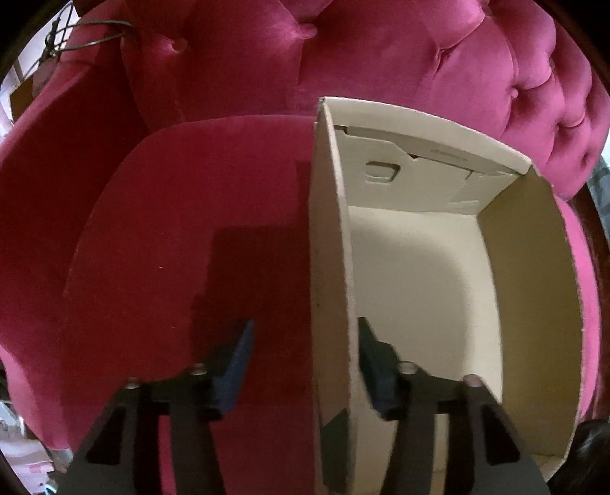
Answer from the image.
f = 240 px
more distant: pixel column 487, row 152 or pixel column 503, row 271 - pixel column 503, row 271
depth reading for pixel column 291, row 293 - 0.193 meters
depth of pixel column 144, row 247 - 0.205 meters
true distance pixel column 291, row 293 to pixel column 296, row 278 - 0.014 meters
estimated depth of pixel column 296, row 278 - 0.198 meters
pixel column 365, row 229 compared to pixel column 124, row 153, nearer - pixel column 365, row 229
